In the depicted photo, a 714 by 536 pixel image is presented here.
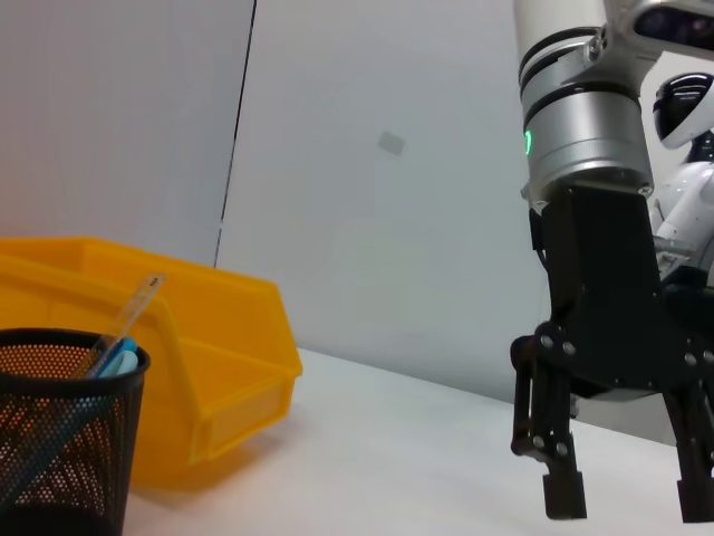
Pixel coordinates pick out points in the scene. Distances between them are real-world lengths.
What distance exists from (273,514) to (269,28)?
59.8 cm

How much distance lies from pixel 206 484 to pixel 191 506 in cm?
3.2

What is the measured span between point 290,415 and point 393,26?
463 millimetres

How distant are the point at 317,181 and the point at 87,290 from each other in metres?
0.441

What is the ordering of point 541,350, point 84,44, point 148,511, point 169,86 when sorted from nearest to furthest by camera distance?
point 541,350 < point 148,511 < point 84,44 < point 169,86

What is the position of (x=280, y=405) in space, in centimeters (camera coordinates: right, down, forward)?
(-5.1, 10.0, 50.2)

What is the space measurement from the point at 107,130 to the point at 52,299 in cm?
24.8

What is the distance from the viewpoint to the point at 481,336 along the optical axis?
0.790 m

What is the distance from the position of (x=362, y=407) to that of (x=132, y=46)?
15.74 inches

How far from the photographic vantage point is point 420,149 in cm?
79.0

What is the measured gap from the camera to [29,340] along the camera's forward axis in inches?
13.66

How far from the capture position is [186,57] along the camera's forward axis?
71.4 cm

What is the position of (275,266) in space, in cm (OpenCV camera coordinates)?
(-9.2, -0.6, 84.3)

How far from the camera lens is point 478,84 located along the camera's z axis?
2.524 ft

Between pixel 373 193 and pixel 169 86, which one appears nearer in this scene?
pixel 169 86

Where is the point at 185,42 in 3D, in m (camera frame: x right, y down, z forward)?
(-0.169, -0.236, 0.707)

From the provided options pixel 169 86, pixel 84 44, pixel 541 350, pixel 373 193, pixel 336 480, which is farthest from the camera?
pixel 373 193

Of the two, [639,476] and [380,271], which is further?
[380,271]

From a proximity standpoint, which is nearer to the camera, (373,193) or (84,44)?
(84,44)

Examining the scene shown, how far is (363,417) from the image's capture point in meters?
0.626

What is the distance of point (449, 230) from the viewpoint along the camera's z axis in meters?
0.789

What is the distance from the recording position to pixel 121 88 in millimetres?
628

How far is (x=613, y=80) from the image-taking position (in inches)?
14.12
